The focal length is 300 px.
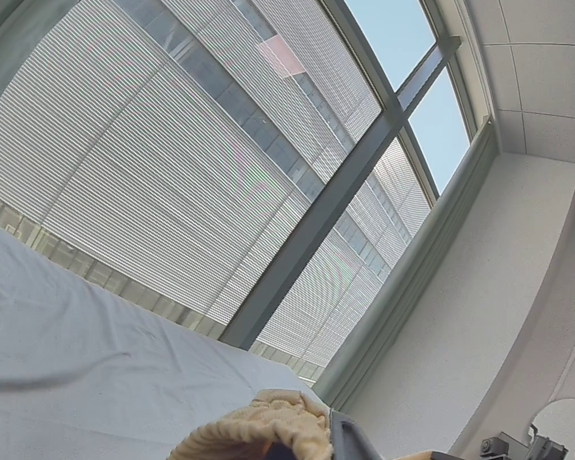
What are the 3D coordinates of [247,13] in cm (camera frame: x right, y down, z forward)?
(-19.2, -97.5, 118.5)

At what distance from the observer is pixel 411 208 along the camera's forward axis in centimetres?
211.9

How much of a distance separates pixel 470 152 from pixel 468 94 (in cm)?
56.0

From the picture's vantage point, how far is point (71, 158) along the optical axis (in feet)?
3.066

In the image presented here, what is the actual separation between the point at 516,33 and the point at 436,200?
1.381 m

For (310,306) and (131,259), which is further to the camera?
(310,306)

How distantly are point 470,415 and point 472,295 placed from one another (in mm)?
857

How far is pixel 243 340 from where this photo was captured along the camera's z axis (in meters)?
1.390

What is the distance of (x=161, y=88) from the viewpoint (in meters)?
1.073

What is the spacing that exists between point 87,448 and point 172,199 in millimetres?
1004

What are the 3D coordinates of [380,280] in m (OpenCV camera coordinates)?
(0.668, 0.361, 2.047)

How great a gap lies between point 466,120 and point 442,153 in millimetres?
518

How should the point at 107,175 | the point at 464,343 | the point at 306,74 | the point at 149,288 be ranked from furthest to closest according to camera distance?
the point at 464,343 → the point at 306,74 → the point at 149,288 → the point at 107,175

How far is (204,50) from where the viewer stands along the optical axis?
112.7 cm

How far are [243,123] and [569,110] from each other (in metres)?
2.305

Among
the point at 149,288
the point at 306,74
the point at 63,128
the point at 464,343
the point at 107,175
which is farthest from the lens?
the point at 464,343

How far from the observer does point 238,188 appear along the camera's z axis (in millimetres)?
1372

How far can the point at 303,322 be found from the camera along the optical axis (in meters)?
1.721

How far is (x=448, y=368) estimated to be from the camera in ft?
5.506

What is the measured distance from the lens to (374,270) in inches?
78.70

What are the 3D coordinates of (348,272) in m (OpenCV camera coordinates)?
(0.389, 0.272, 1.859)

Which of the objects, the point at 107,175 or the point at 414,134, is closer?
the point at 107,175
